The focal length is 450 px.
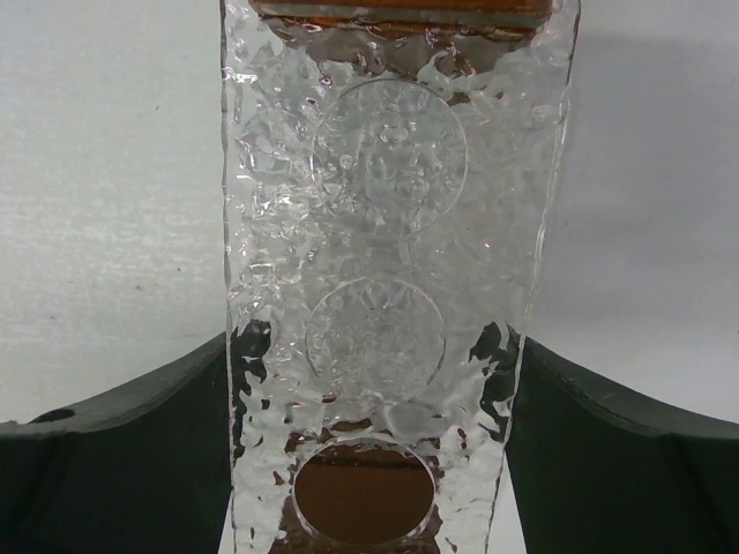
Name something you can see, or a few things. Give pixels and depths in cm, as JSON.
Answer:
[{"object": "tray", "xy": [387, 219], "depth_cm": 10.6}]

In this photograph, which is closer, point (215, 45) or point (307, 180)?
point (307, 180)

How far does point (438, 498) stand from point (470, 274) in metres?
0.064

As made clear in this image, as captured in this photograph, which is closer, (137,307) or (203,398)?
(203,398)

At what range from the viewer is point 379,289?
0.360 feet

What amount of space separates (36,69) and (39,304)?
9.1 centimetres

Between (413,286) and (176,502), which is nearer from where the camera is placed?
(176,502)

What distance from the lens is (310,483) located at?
0.396 feet

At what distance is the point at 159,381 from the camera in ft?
0.306

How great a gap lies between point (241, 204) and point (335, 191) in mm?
22

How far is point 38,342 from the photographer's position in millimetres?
192

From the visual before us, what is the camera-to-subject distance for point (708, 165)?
0.584 ft

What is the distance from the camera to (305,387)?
0.115 metres

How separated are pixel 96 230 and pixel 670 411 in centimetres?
19.5

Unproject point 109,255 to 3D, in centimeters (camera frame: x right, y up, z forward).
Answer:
(-10.8, 1.0, 18.1)

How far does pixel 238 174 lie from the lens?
10.4cm

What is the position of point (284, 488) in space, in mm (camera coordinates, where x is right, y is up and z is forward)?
(-24, -56, 121)

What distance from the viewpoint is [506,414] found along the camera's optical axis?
0.115 metres
